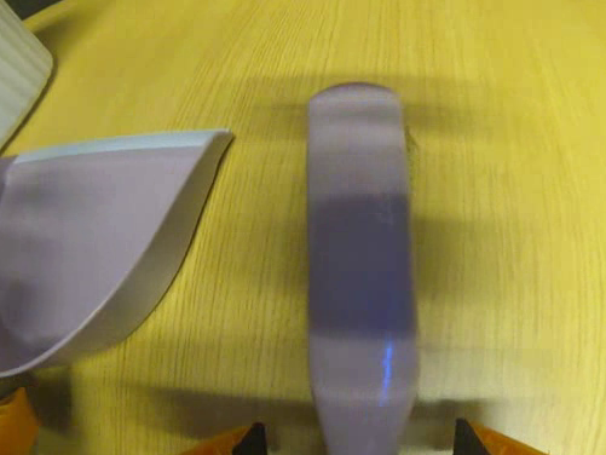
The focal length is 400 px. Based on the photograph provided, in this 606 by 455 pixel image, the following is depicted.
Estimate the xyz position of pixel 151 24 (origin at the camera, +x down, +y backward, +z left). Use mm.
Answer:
(-208, -280, 137)

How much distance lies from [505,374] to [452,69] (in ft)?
0.646

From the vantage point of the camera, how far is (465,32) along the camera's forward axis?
221 millimetres

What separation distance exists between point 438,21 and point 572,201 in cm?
17.1

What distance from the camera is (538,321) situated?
0.147m

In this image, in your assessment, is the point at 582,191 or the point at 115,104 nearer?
the point at 582,191

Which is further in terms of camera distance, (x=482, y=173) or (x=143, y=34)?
(x=143, y=34)

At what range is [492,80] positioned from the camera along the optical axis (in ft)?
0.660

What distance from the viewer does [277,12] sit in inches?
9.97

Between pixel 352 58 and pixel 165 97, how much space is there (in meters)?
0.122

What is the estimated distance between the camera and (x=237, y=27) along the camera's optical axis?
0.253m

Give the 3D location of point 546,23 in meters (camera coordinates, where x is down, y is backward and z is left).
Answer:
(-0.194, -0.219, -0.176)

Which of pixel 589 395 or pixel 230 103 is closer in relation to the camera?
pixel 589 395

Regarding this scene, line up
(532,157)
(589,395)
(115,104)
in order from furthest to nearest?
(115,104), (532,157), (589,395)

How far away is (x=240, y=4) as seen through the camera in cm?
26.7

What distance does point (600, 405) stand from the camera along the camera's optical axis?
0.124 metres

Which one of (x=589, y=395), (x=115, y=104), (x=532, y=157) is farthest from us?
(x=115, y=104)

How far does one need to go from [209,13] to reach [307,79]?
139 millimetres

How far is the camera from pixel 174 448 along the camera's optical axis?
0.500 ft

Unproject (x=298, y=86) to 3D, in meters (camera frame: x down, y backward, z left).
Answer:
(-0.096, -0.218, 0.005)

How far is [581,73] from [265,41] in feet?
0.708

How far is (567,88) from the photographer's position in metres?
0.192

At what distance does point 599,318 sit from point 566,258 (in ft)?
0.125
